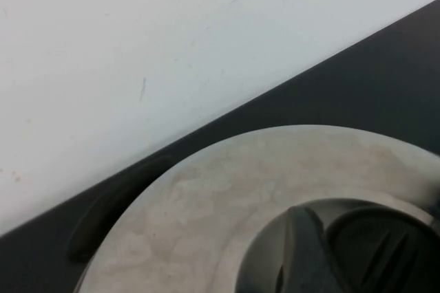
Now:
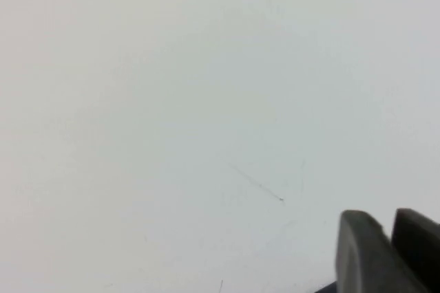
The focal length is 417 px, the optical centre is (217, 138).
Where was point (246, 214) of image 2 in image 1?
out of view
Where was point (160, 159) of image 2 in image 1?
out of view
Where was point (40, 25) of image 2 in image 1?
out of view
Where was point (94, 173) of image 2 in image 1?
out of view
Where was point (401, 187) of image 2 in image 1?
out of view
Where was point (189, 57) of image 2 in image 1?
out of view
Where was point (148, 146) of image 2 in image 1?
out of view
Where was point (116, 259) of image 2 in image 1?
out of view
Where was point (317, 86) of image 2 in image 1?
out of view
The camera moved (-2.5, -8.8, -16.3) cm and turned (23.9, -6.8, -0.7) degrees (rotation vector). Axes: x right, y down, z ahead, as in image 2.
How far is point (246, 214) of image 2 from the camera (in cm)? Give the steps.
Match in image 1: out of view, so can't triangulate
Estimated depth ≈ 59.4 cm
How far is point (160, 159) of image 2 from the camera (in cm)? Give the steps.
Match in image 1: out of view, so can't triangulate
Estimated depth ≈ 52.8 cm
